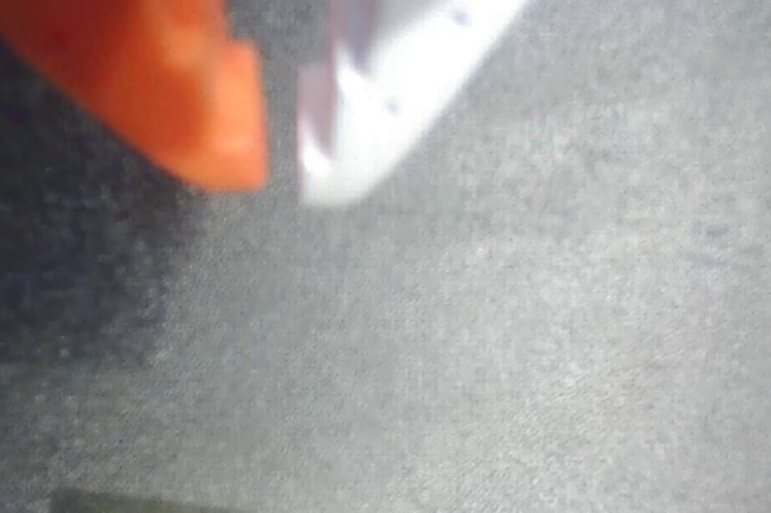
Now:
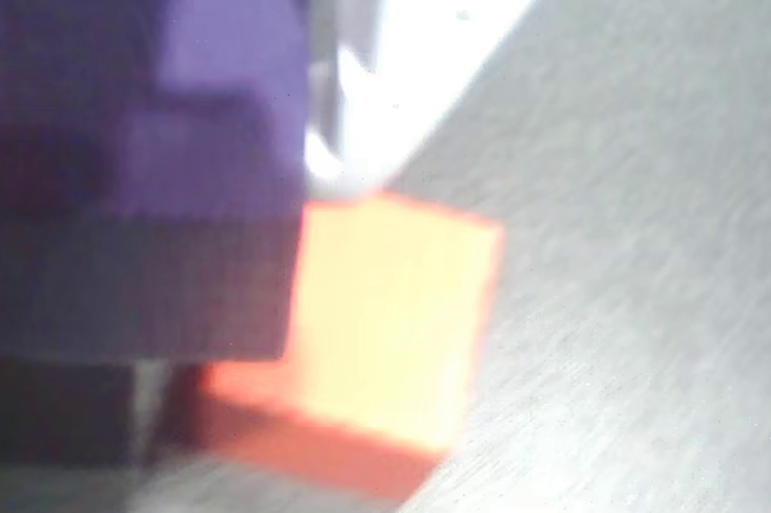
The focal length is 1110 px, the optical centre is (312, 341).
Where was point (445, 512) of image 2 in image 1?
out of view
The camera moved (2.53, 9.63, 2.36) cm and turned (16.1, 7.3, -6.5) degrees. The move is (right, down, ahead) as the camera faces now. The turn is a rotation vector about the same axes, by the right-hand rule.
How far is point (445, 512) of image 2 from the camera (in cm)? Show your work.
In image 1: out of view, so can't triangulate
Depth by eye ≈ 11.7 cm
